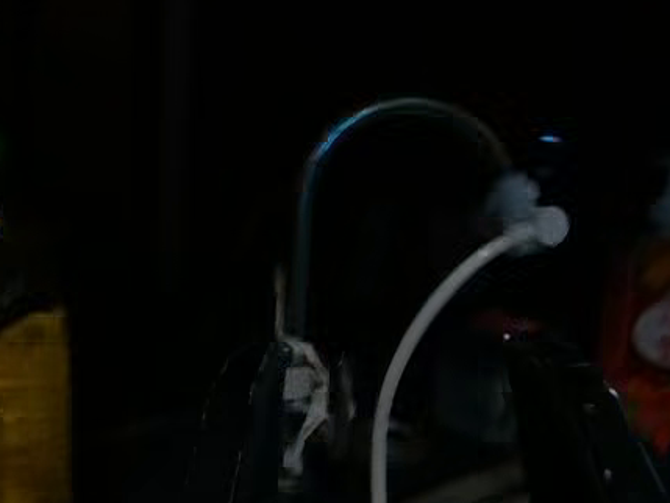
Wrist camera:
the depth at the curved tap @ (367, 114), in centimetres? 42.8 centimetres, roughly.
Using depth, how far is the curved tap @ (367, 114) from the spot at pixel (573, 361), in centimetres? Approximately 35.7 centimetres.
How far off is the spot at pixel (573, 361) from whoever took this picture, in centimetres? I'd say 8.7 centimetres.
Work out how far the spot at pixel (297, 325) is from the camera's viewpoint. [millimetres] Maybe 452 millimetres.
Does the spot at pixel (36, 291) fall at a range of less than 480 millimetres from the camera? yep
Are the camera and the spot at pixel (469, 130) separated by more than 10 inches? yep
